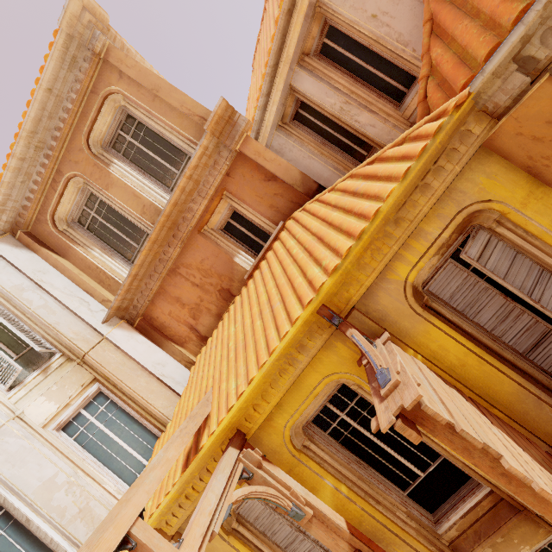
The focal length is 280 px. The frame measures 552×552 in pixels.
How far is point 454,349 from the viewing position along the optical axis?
12.4 ft

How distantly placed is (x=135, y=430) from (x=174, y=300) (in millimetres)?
3050

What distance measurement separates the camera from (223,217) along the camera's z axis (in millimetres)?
6730

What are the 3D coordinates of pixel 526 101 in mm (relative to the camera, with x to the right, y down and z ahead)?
(2718, -1895, 2994)

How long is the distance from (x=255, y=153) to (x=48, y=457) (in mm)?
7307

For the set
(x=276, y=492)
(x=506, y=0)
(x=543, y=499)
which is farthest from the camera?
(x=276, y=492)

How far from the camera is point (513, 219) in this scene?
3.49 meters

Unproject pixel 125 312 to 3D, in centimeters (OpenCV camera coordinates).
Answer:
(-386, 94, 708)

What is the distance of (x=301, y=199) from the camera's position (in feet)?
19.9

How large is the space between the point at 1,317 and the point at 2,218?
2.78 m

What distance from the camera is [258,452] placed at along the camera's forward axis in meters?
4.00

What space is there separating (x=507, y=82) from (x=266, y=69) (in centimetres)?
544

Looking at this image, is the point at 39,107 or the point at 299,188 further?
the point at 39,107

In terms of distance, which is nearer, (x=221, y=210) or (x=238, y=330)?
(x=238, y=330)

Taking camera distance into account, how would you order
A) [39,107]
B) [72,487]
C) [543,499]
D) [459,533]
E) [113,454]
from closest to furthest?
[543,499] → [459,533] → [72,487] → [113,454] → [39,107]

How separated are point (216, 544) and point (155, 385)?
10.6 feet

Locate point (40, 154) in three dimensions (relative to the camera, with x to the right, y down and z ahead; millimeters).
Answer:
(-5811, -2996, 6824)

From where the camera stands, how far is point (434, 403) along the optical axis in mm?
2434

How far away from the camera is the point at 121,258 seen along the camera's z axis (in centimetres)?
740

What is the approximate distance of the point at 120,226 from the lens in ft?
24.2

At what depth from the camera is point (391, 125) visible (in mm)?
6430

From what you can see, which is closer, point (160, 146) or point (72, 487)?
point (72, 487)

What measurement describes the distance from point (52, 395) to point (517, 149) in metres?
9.08
